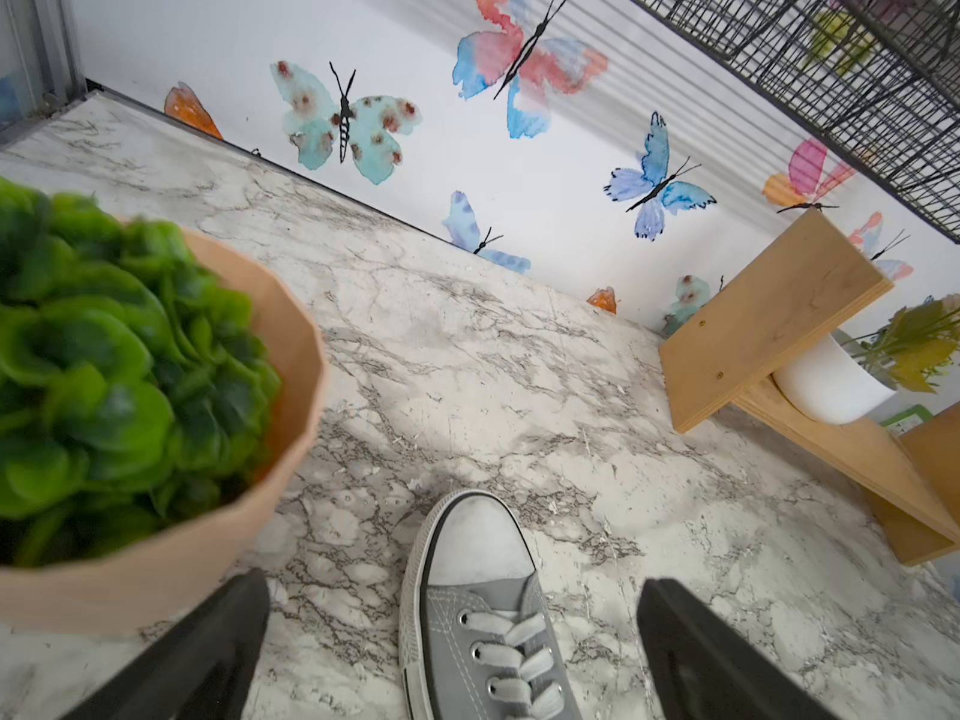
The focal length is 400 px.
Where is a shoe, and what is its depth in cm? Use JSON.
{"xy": [485, 636], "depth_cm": 21.7}
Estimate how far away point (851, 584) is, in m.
0.430
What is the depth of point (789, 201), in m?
0.504
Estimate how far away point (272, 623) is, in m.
0.208
